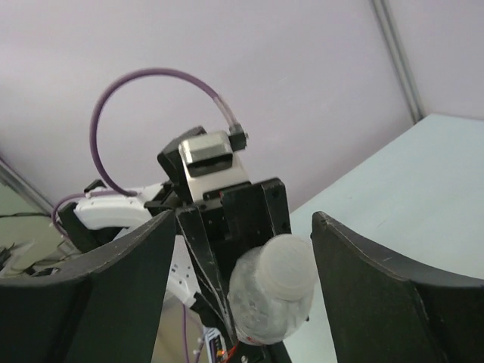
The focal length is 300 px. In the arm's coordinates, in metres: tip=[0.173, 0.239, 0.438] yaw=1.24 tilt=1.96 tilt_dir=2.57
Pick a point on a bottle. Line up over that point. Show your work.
Bottle: pixel (273, 277)
Going straight down, the gripper lands at: (268, 253)
Offset right in the picture ≈ -0.002 m
Offset up in the picture ≈ -0.009 m
Picture right, in the arm's axes = (cos(yaw), sin(yaw)) = (cos(1.24), sin(1.24)) = (0.325, 0.946)
Picture up, in the arm's axes = (-sin(yaw), cos(yaw)) = (-0.946, 0.325)
Move = offset right × picture right + offset up × picture up = -0.002 × (0.325, 0.946) + (-0.009) × (-0.946, 0.325) = (0.008, -0.005) m
New position = tip + move = (0.173, 0.239) + (0.008, -0.005) = (0.181, 0.234) m
Length of the move = √(0.008² + (-0.005)²) = 0.009 m
Lined up before the move (within 0.02 m)? 0.009 < 0.02, so yes
